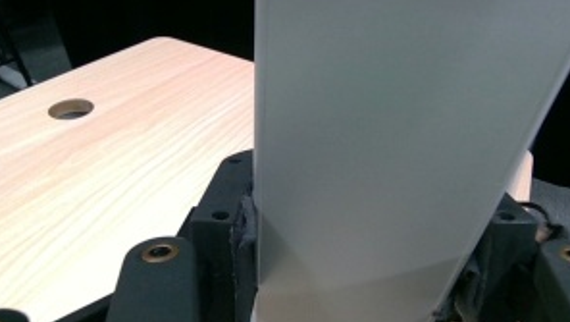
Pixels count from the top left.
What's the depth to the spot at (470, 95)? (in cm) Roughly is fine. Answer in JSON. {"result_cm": 6}
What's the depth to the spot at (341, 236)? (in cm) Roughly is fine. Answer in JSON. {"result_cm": 8}
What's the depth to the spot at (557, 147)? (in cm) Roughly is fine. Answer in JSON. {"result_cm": 100}
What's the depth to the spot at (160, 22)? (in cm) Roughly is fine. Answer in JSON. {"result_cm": 139}
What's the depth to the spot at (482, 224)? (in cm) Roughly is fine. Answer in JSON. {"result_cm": 8}
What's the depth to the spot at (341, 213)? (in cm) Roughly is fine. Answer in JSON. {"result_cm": 8}
